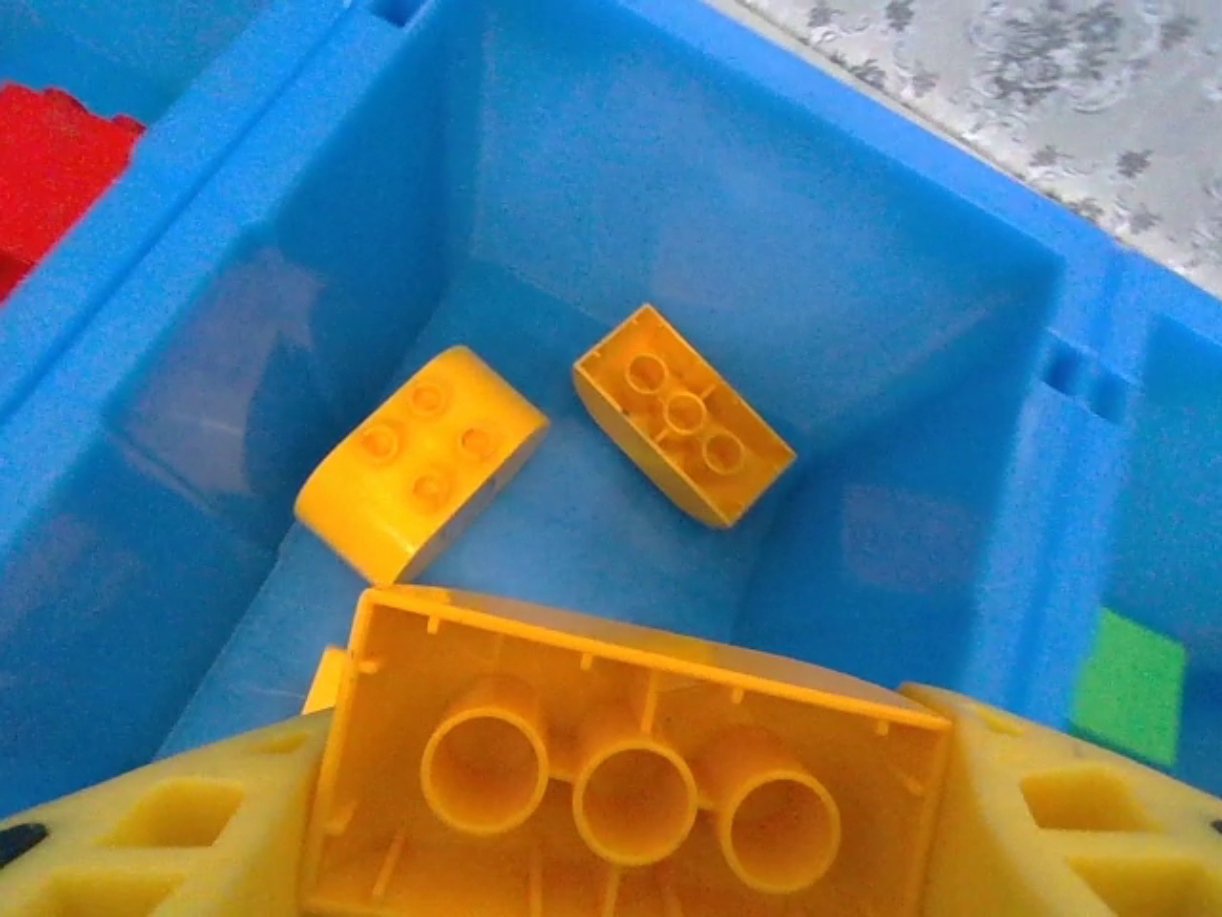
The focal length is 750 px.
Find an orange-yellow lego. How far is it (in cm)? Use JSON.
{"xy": [527, 759], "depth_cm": 7.6}
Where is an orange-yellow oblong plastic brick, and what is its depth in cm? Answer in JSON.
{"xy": [434, 453], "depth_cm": 18.2}
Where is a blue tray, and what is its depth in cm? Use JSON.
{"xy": [489, 176], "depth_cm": 19.6}
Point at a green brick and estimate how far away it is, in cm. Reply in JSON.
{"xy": [1131, 688], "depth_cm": 18.9}
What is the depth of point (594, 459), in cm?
23.1
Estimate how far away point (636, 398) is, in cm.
21.7
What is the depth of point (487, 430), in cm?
18.7
